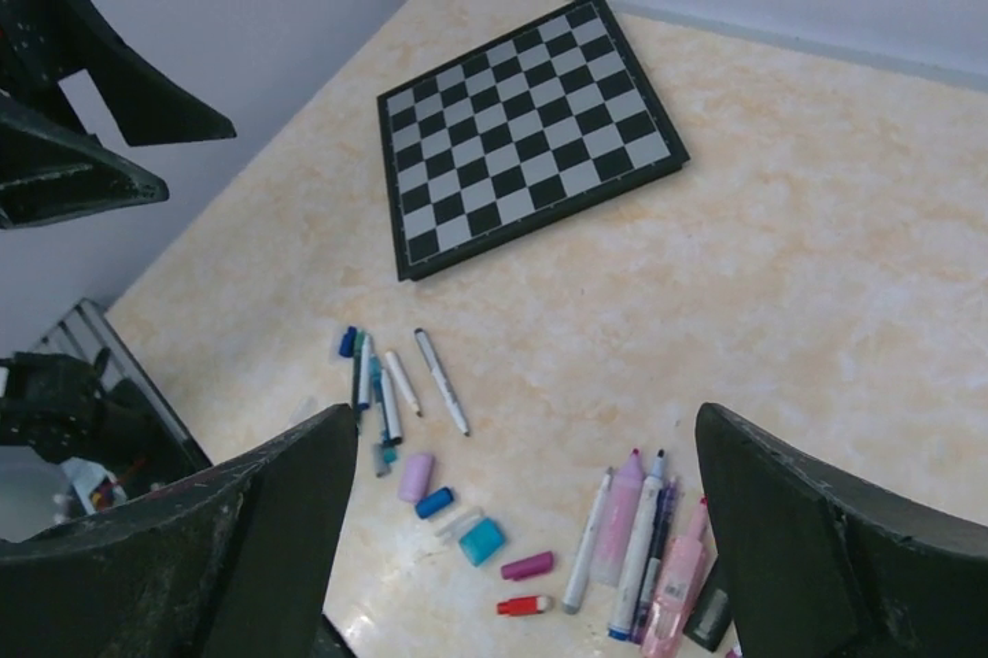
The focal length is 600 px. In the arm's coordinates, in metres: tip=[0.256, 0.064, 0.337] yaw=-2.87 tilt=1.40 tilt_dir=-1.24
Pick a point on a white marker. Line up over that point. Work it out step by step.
White marker: pixel (578, 583)
Going straight down, the gripper lands at: (680, 578)
Error right in the image: about -0.074 m
Error up in the image: about 0.001 m
Image right, in the arm's axes = (cos(yaw), sin(yaw)) = (cos(-2.87), sin(-2.87)) = (-0.963, -0.268)
Image up, in the arm's axes = (-sin(yaw), cos(yaw)) = (0.268, -0.963)
Move = error right * image right + error up * image up = -0.074 * (-0.963, -0.268) + 0.001 * (0.268, -0.963) = (0.072, 0.019) m
Target = tip + move = (0.256, 0.064) + (0.072, 0.019) = (0.328, 0.083) m
Length of the move = sqrt(0.072^2 + 0.019^2) = 0.074 m
Lined up before the move (within 0.02 m)? 0.074 >= 0.02, so no
